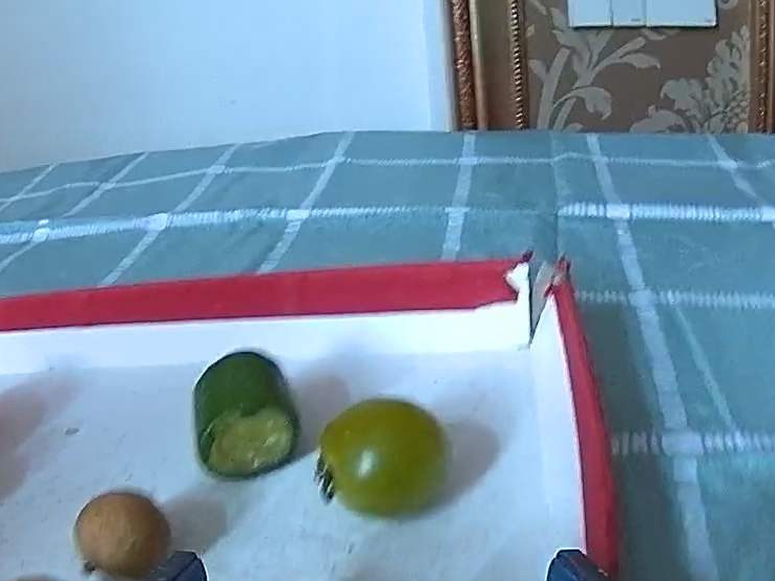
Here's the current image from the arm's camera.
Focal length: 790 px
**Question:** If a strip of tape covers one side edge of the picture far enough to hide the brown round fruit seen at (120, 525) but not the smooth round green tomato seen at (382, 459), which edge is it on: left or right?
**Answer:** left

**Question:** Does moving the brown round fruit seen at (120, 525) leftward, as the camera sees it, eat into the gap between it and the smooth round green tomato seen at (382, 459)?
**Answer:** no

